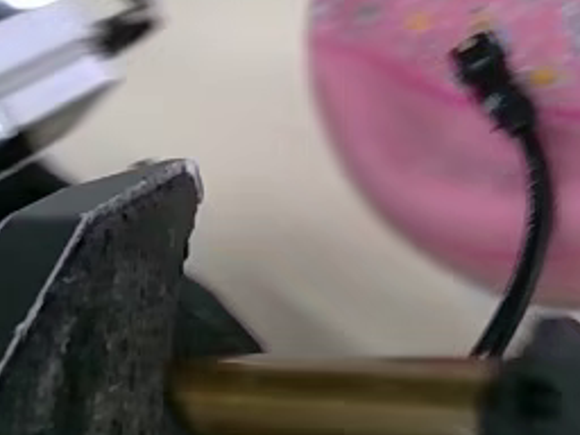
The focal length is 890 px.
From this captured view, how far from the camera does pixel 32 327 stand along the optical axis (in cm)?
6.8

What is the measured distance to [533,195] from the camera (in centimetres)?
25.6

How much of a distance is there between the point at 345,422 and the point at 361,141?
11.1 cm

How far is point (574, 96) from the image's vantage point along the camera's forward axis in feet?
0.869

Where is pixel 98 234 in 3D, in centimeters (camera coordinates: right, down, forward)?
(-1.6, 0.1, 7.8)

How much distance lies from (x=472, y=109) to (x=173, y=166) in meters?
0.210

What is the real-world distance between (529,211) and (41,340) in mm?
207

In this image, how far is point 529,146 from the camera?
0.261 metres

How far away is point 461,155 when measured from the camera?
28.3 centimetres

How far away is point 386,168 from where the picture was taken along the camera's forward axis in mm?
292

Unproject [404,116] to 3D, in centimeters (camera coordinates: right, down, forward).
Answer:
(3.9, -3.5, 30.2)

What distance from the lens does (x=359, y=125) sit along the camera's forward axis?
30.7 cm

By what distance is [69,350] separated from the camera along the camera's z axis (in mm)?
73

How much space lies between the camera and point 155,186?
92 mm

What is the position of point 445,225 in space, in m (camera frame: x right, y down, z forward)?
(0.049, 0.002, 0.280)
